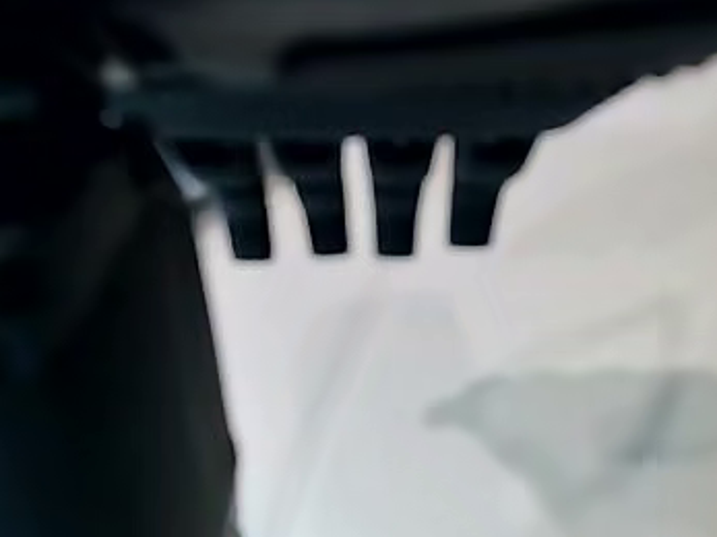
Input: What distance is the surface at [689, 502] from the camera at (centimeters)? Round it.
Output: 21
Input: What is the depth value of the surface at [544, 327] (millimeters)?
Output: 275
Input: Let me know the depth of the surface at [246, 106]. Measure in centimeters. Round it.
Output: 7
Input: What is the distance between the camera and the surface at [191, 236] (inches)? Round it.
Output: 3
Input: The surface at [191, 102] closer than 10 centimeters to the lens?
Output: yes
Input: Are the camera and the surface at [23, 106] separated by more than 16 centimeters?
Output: no
